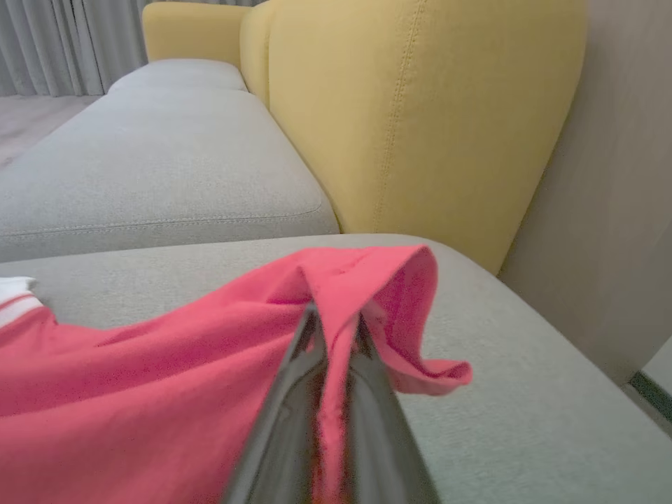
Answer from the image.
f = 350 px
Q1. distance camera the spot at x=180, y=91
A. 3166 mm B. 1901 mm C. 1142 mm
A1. C

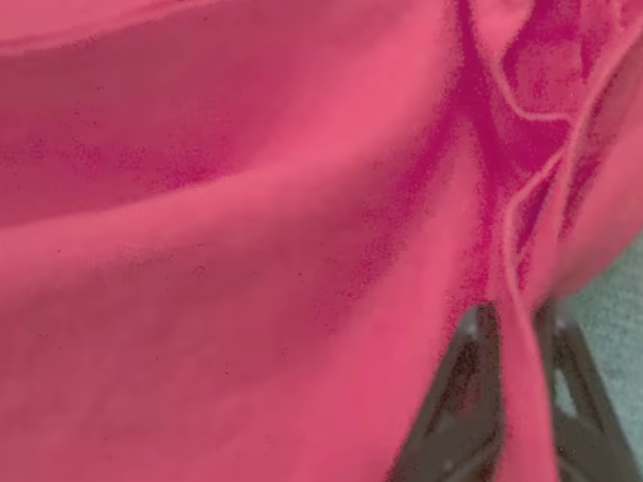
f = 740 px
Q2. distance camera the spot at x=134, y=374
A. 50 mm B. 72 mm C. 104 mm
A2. C

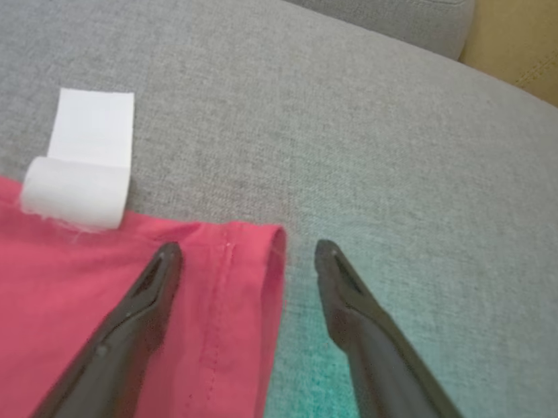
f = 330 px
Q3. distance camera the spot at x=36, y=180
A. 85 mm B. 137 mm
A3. A

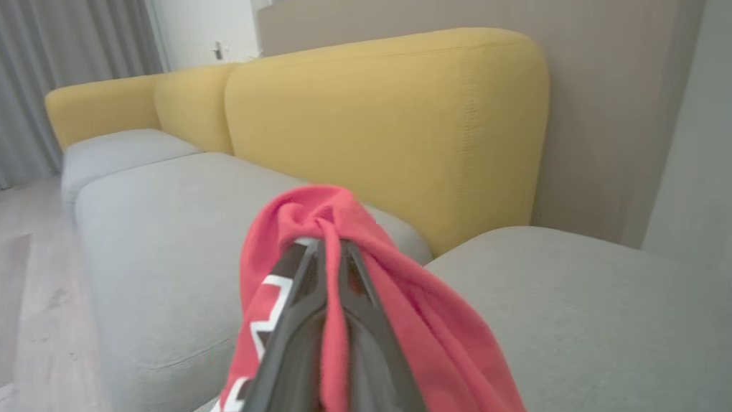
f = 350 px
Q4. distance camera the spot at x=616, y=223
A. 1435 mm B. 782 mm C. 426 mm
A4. B

